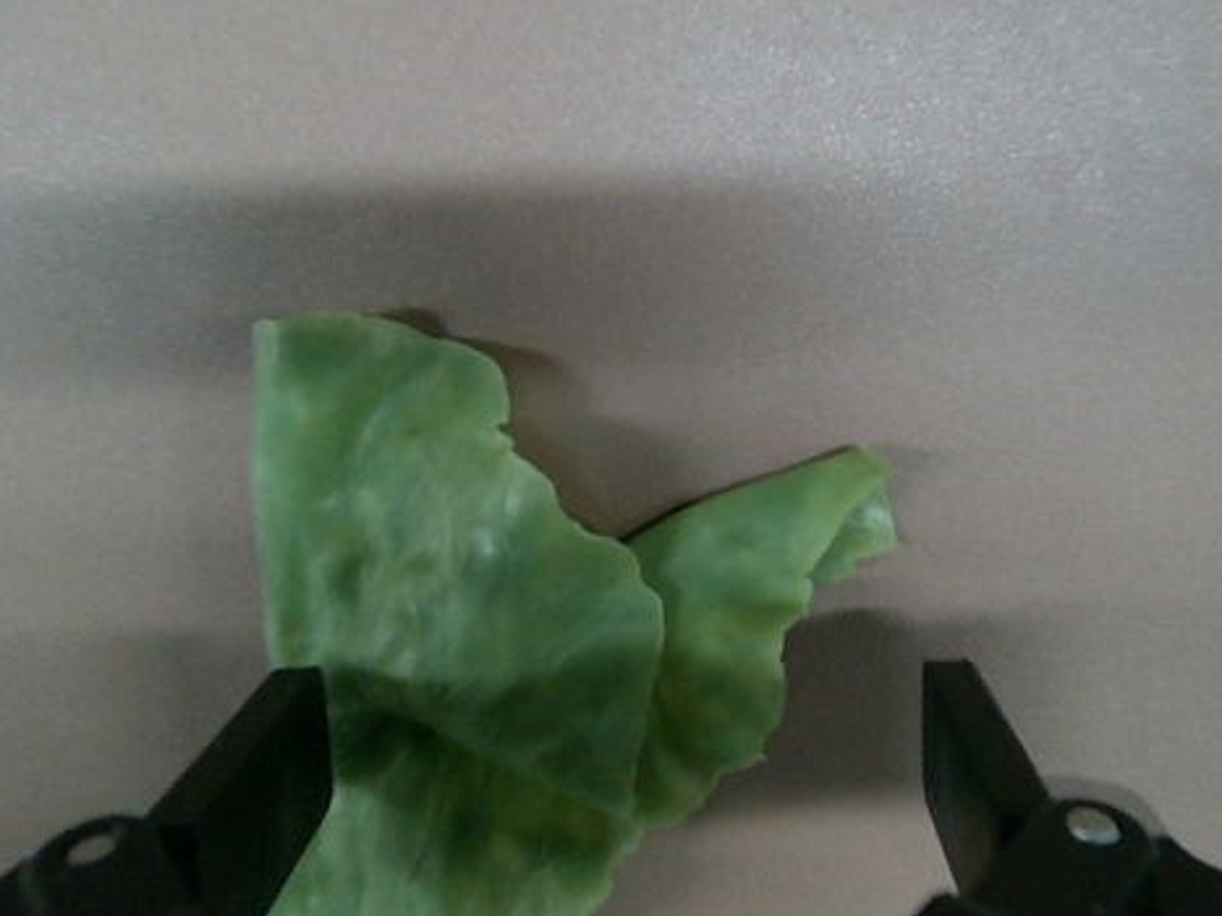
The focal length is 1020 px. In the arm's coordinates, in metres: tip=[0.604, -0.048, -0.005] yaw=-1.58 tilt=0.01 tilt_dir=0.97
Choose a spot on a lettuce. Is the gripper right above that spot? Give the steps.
Lettuce: pixel (506, 650)
Going straight down, the gripper lands at: (627, 679)
Offset right in the image ≈ -0.016 m
Offset up in the image ≈ 0.013 m
Image right, in the arm's axes = (cos(yaw), sin(yaw)) = (cos(-1.58), sin(-1.58)) = (-0.009, -1.000)
Image up, in the arm's axes = (-sin(yaw), cos(yaw)) = (1.000, -0.009)
Move = offset right * image right + offset up * image up = -0.016 * (-0.009, -1.000) + 0.013 * (1.000, -0.009) = (0.013, 0.016) m
Goal = tip + move = (0.604, -0.048) + (0.013, 0.016) = (0.617, -0.032) m
Length of the move = sqrt(0.013^2 + 0.016^2) = 0.021 m
Lined up (within 0.02 m)? 0.021 >= 0.02, so no
